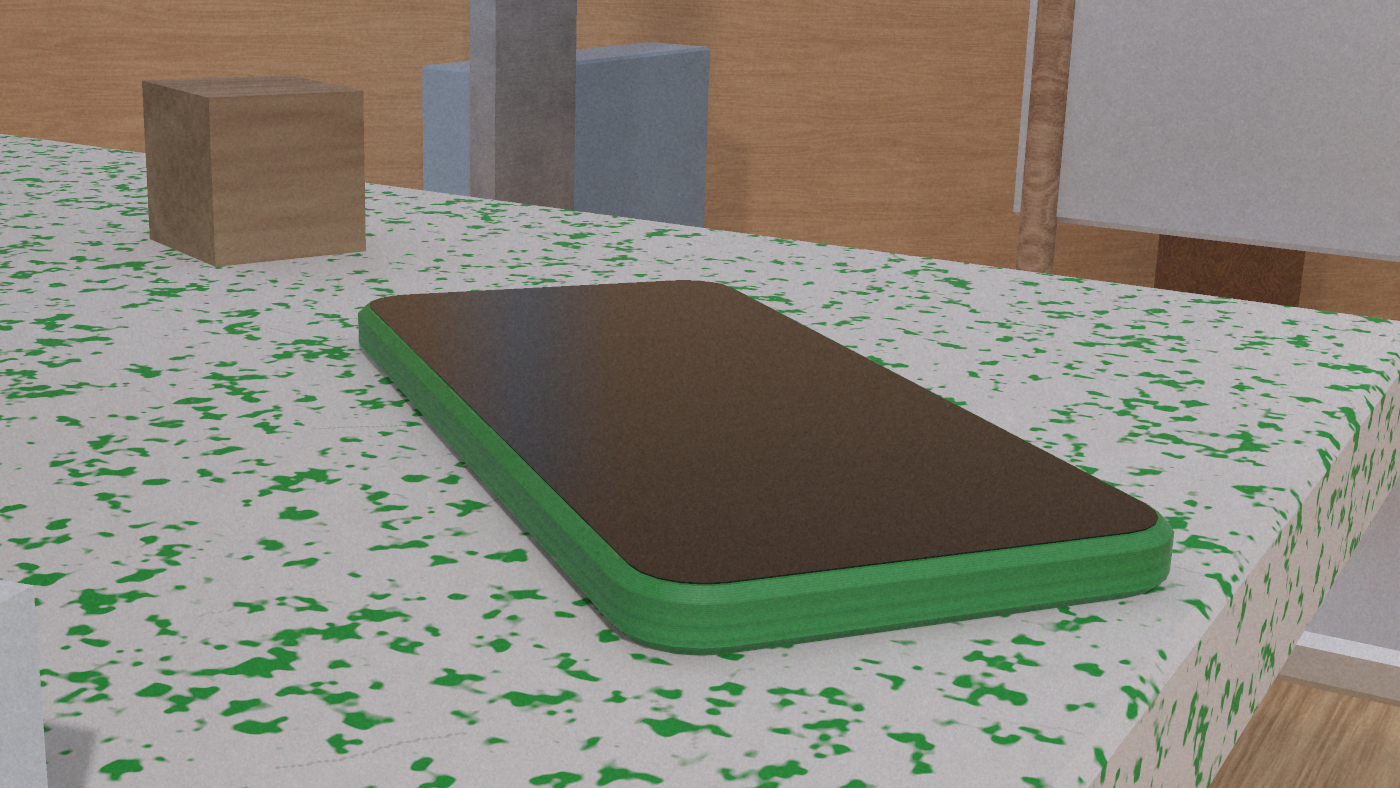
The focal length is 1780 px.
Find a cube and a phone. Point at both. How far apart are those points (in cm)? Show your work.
Cube: pixel (254, 168), depth ≈ 37.7 cm
Phone: pixel (749, 468), depth ≈ 22.9 cm
Difference across the image ≈ 11.6 cm
Depth difference = 37.7 − 22.9 = 14.8 cm
Total distance = √(difference across the image² + depth difference²) = √(11.6² + 14.8²) = 18.8 cm
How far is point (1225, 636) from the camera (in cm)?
22.0
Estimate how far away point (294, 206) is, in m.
0.385
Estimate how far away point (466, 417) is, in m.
0.250
